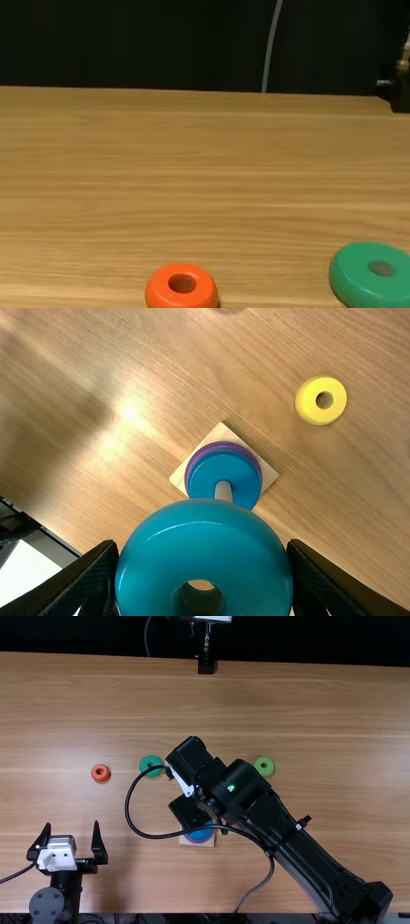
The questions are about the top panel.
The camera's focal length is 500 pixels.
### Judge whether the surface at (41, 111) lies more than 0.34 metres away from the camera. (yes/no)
yes

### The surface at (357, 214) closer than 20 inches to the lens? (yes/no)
yes

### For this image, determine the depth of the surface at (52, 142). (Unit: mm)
I'd say 478 millimetres.

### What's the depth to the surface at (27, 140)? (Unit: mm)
It's about 477 millimetres away.

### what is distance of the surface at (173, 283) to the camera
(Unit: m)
0.294 metres.

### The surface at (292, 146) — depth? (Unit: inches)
Somewhere near 19.8 inches.

